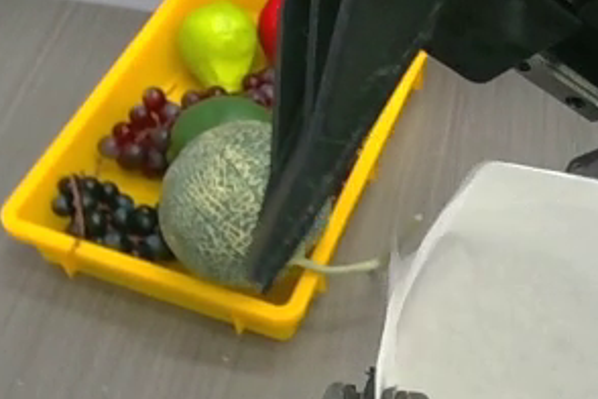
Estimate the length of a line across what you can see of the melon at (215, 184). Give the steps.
Actual size ≈ 10.4 cm
Opposite edges: (200, 275), (225, 124)
Apparent size = sqrt((225 - 200)^2 + (275 - 124)^2) = 153 px
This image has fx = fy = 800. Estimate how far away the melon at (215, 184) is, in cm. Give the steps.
Distance = focal length * actual size / apparent size = 800 * 10.4 / 153 = 54.4 cm
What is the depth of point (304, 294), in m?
0.58
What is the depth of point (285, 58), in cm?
20.4
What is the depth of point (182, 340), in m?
0.62
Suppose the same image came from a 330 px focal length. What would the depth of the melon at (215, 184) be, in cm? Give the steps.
Distance = focal length * actual size / apparent size = 330 * 10.4 / 153 = 22.4 cm
